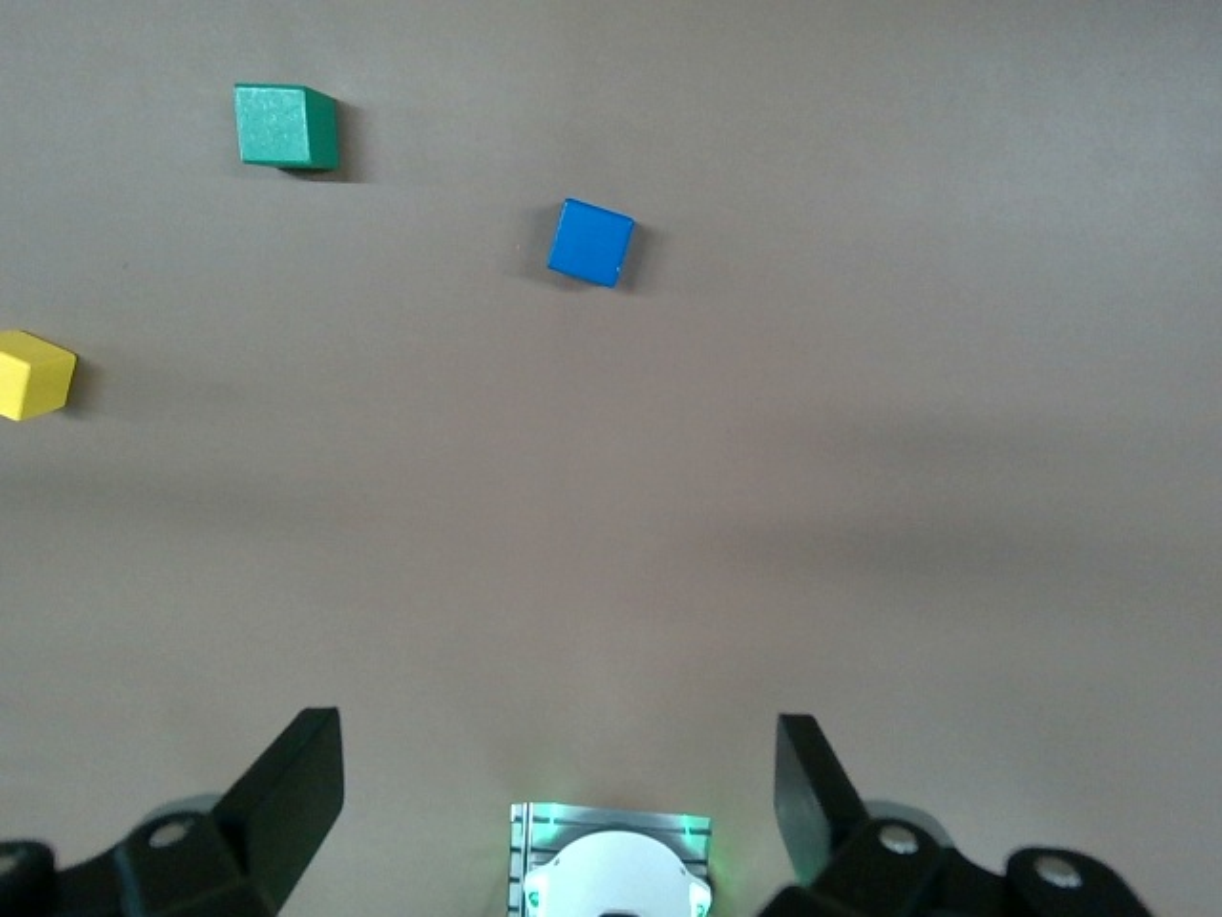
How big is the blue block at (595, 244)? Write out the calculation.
True size ≈ 5.0 cm
Edge pixels: (556, 232), (625, 253)
Size in the image = √((625 − 556)² + (253 − 232)²) = 72 px
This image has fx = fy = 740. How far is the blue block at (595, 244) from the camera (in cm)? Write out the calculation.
Distance = focal length × true size ÷ size in the image = 740 × 5.0 ÷ 72 = 51.4 cm
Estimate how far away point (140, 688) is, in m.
0.69
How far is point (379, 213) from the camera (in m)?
0.55
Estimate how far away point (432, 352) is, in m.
0.58
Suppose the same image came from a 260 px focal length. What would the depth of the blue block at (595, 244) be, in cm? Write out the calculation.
Distance = focal length × true size ÷ size in the image = 260 × 5.0 ÷ 72 = 18.1 cm
